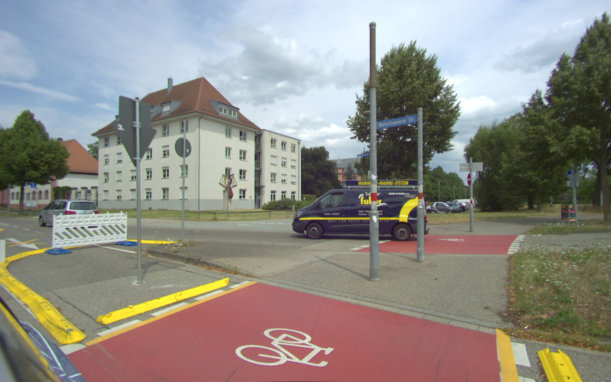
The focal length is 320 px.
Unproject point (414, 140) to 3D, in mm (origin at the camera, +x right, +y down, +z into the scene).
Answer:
(8027, -3375, 22495)

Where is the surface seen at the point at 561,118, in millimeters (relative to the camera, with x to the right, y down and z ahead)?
(15132, -4018, 18426)

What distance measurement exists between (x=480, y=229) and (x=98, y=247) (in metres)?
17.2

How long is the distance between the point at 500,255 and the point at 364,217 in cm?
457

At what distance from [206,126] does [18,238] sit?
27831 mm

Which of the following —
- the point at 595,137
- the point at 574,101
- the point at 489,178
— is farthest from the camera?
the point at 489,178

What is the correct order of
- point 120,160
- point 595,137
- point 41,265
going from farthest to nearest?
1. point 120,160
2. point 595,137
3. point 41,265

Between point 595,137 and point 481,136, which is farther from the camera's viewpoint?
point 481,136

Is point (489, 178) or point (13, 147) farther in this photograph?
point (489, 178)

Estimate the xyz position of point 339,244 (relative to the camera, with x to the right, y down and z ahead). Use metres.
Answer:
(1.29, 1.81, 10.75)

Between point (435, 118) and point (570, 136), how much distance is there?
6.97 meters

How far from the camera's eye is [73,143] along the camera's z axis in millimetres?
66583

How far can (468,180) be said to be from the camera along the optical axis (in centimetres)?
1553

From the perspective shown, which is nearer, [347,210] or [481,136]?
[347,210]

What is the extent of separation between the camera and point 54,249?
9609 mm

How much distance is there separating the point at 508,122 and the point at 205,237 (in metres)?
37.9

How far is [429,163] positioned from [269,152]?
107 feet

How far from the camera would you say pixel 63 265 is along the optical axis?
7.45 m

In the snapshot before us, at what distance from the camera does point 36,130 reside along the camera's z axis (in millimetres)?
35069

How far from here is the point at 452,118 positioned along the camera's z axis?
64.3ft

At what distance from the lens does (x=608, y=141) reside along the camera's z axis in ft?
60.8

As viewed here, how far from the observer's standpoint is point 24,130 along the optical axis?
34.4 metres

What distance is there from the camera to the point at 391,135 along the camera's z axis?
830 inches
